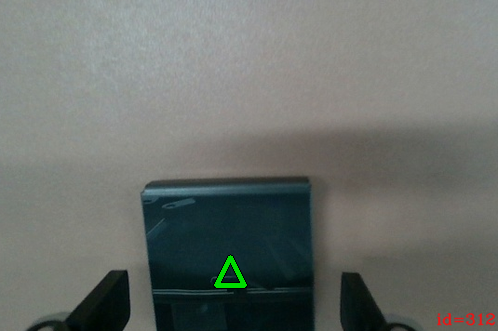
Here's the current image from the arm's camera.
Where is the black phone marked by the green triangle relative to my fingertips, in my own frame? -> left 0.1 inches / up 0.3 inches / back 0.2 inches
